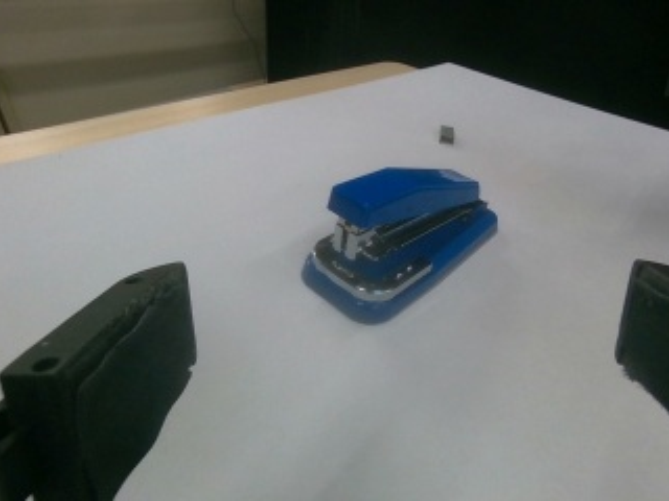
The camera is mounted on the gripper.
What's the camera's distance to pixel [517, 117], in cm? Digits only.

47.9

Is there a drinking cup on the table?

No, there is no drinking cup on the table.

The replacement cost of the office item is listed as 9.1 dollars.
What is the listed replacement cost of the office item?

9.1 dollars

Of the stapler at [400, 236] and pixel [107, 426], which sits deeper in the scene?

stapler at [400, 236]

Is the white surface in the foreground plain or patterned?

Plain

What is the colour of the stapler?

Blue

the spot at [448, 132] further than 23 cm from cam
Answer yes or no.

yes

